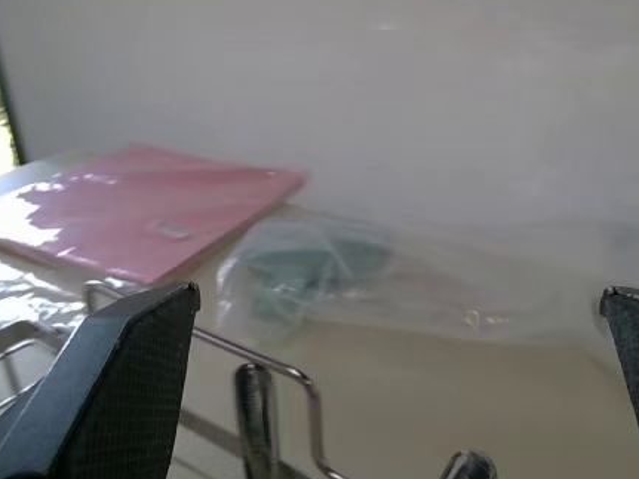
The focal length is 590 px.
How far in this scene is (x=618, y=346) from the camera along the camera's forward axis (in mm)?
98

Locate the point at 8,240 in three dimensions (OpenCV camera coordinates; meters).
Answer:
(-0.343, 0.002, 0.638)

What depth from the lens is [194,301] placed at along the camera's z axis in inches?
3.91

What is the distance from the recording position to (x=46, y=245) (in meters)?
0.625

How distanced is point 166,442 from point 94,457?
0.78 inches

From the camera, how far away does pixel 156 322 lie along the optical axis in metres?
0.080

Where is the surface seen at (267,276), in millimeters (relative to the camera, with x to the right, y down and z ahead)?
(-48, 35, 543)

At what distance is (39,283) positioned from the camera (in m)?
0.563

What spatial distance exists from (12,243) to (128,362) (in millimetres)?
643

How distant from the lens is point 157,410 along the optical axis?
0.078m

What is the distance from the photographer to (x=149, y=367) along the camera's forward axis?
7.6 cm

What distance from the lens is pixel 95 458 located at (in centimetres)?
6.1

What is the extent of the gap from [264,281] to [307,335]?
0.082 metres

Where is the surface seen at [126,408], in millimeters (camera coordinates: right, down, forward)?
(-23, 20, 68)

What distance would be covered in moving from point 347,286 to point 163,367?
0.450 m

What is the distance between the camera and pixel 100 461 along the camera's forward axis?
0.062 meters
